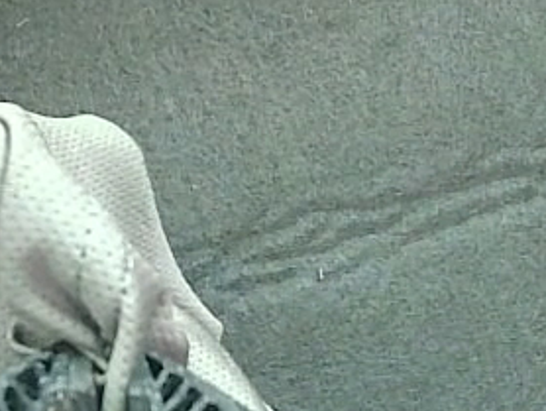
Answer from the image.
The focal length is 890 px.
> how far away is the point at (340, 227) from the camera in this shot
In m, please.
Approx. 0.239 m.
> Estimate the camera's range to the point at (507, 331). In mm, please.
Approx. 238 mm.
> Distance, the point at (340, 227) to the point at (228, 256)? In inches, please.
Approx. 1.2 in.
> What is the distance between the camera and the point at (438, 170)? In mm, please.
Approx. 251 mm.
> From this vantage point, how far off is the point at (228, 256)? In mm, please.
Approx. 229 mm.
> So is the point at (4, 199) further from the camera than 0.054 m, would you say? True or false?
True.
